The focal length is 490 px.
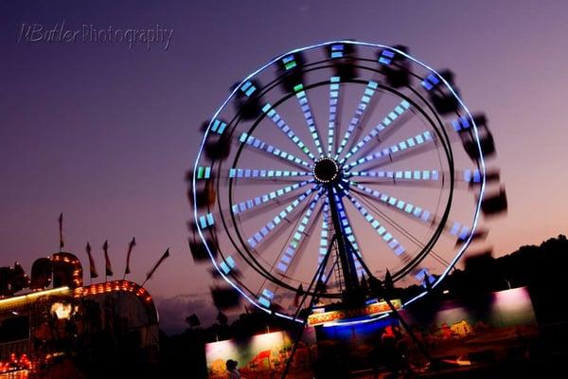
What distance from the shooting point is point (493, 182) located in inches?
667

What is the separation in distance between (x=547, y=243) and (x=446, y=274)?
38.4 metres

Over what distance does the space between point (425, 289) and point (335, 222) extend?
4137 millimetres

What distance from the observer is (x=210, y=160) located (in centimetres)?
1984

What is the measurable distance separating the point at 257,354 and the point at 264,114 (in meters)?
9.63

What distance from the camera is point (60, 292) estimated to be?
24.3 m

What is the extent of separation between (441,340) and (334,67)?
11087 mm

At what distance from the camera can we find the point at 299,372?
62.5 feet

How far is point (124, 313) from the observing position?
2425cm

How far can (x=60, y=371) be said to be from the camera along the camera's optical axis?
1866cm

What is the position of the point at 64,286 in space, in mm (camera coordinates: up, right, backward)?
(-4827, -10902, -24406)

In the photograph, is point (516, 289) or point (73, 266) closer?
point (516, 289)

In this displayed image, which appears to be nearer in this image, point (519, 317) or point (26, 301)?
point (519, 317)

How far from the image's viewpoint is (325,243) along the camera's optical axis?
62.1ft

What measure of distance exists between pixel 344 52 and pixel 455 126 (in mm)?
5081

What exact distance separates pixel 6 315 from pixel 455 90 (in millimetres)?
23387

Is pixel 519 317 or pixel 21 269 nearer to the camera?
pixel 519 317

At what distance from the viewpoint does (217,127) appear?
19.9 m

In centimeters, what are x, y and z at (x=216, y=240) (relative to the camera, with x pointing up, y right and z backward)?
(-196, -262, -1902)

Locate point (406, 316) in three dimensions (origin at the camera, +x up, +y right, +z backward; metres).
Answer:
(-4.85, 4.67, -18.69)

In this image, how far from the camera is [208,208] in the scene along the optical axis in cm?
1930
